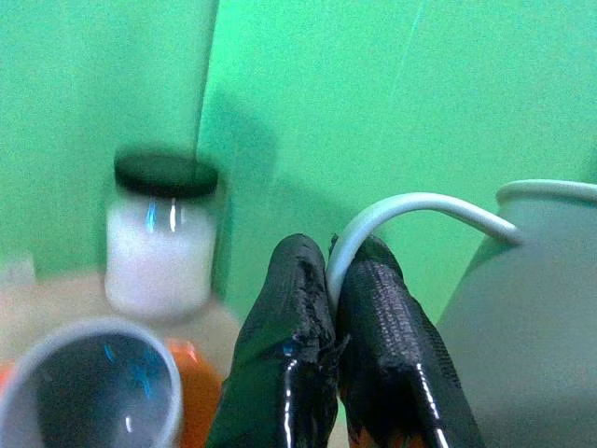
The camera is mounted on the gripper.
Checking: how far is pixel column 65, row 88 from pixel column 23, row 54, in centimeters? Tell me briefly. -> About 3.8 cm apart.
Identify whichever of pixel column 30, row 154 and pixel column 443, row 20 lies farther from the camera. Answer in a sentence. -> The more distant is pixel column 30, row 154.
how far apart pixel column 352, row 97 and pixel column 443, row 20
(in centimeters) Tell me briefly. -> Approximately 7.9 cm.
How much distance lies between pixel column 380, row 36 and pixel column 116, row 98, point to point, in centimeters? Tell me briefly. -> Roughly 27.0 cm.
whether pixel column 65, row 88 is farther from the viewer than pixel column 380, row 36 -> Yes.
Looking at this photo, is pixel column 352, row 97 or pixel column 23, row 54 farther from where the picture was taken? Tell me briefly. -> Pixel column 23, row 54.
